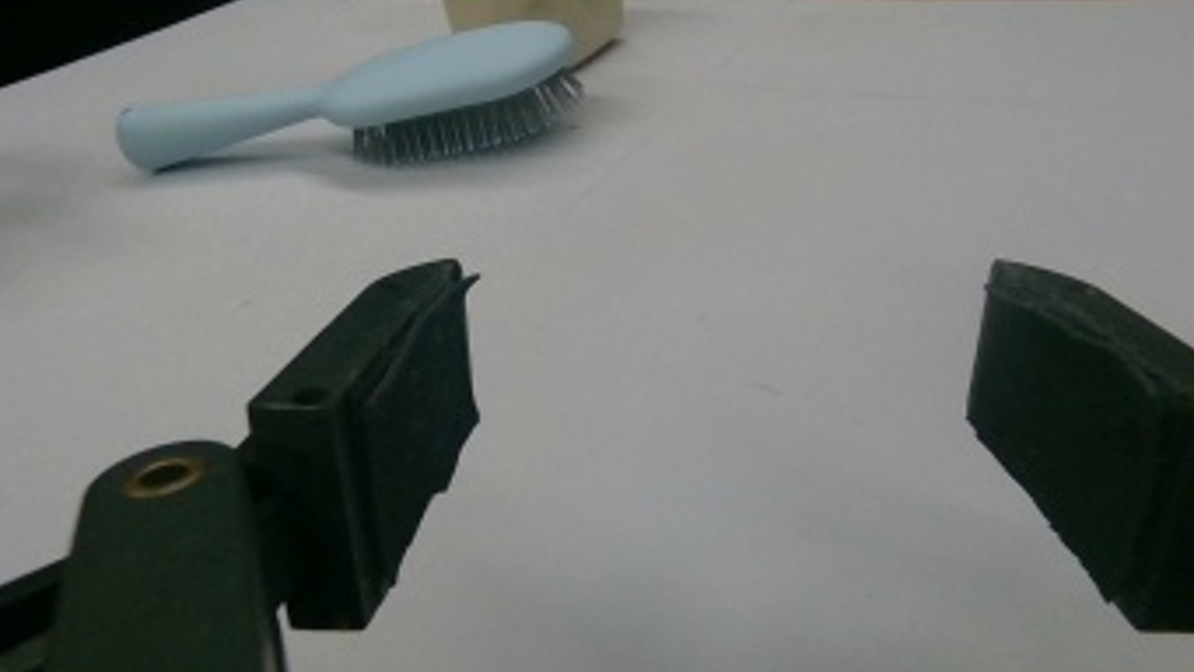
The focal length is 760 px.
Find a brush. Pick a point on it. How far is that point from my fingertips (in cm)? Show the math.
Where the fingertips would meet: pixel (720, 334), depth ≈ 11.2 cm
Brush: pixel (463, 92), depth ≈ 31.1 cm
Ahead = object depth - fingertip depth = 31.1 - 11.2 = 19.9 cm
Right of the fingertips ≈ -8.9 cm
Down from the fingertips ≈ -8.7 cm
Distance = √(ahead² + right² + down²) = √(19.9² + (-8.9)² + (-8.7)²) = 23.5 cm
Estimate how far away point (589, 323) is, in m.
0.232
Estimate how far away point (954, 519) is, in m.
0.161
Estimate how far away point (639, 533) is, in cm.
16.8
